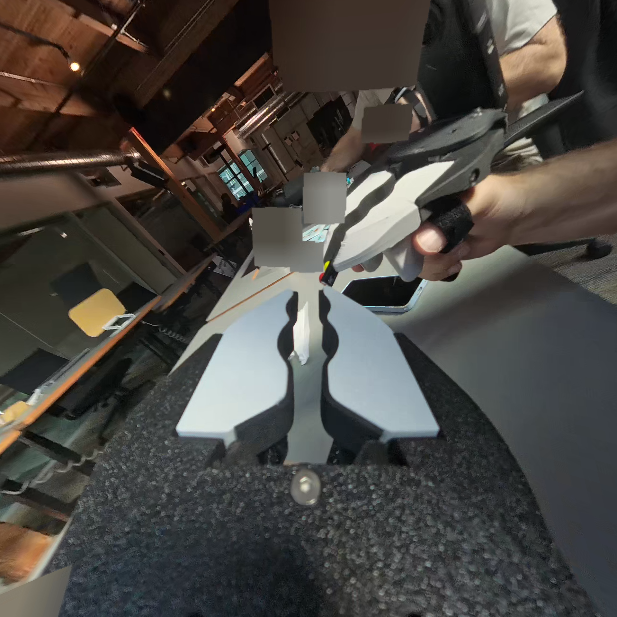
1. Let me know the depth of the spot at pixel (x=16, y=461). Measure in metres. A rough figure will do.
3.5 metres
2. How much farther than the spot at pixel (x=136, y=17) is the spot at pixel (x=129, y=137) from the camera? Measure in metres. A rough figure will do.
1.0 metres
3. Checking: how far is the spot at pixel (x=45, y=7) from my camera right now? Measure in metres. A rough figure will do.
2.6 metres
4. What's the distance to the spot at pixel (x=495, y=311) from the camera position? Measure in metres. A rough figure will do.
0.3 metres
